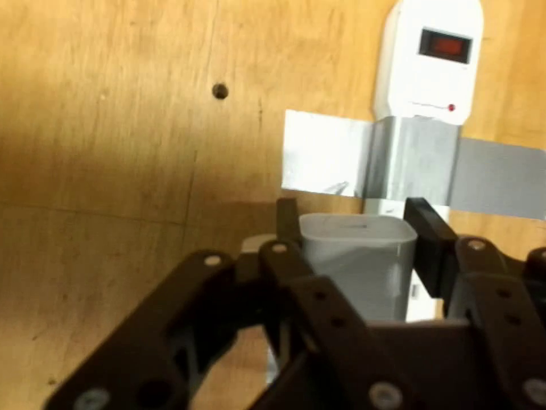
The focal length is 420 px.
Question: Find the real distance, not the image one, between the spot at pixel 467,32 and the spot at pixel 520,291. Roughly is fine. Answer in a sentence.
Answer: A straight line from the spot at pixel 467,32 to the spot at pixel 520,291 would be 18 cm long.

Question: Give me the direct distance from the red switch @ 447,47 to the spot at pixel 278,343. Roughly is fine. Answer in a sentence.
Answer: Going straight from the red switch @ 447,47 to the spot at pixel 278,343 covers 19 cm.

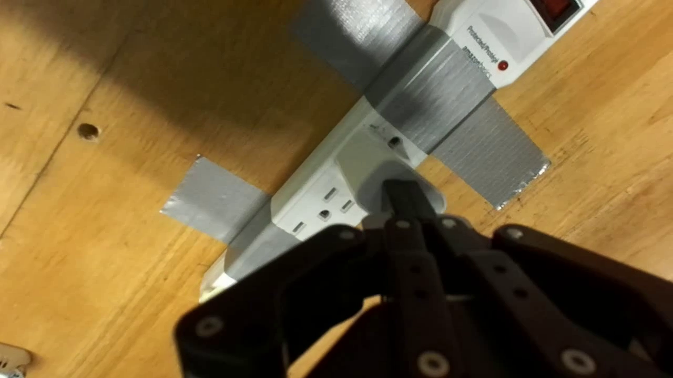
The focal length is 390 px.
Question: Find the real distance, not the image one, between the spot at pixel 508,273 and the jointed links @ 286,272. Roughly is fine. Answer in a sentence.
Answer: A straight line from the spot at pixel 508,273 to the jointed links @ 286,272 would be 6 cm long.

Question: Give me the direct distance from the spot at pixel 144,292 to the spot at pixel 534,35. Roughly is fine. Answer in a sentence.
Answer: Going straight from the spot at pixel 144,292 to the spot at pixel 534,35 covers 28 cm.

